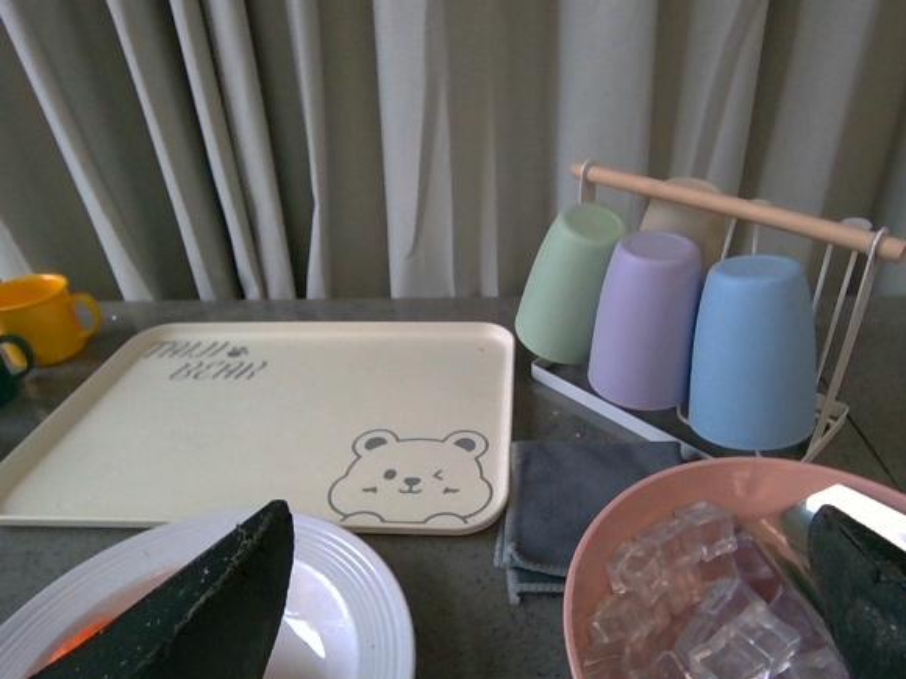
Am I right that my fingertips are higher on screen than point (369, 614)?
yes
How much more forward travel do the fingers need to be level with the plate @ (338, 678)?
11.6 cm
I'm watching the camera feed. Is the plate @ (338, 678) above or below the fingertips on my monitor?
below
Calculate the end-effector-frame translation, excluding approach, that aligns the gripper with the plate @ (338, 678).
left by 8.9 cm, down by 21.2 cm
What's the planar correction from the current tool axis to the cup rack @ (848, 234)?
right by 20.0 cm, down by 3.9 cm
